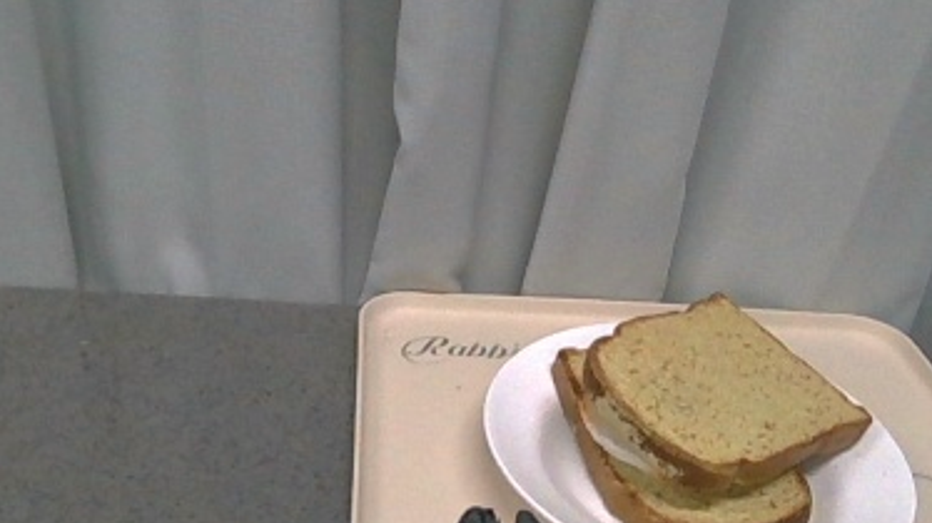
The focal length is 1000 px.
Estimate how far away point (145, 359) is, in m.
0.618
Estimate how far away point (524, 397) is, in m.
0.568
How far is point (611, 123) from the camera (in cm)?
60.3
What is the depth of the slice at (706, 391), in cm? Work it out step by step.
Physical size ~ 11.3 cm
Edges: (623, 323), (797, 465)
Size in pixels = sqrt((797 - 623)**2 + (465 - 323)**2) = 225 px
Distance = focal length * physical size / size in pixels = 1000 * 11.3 / 225 = 50.2 cm
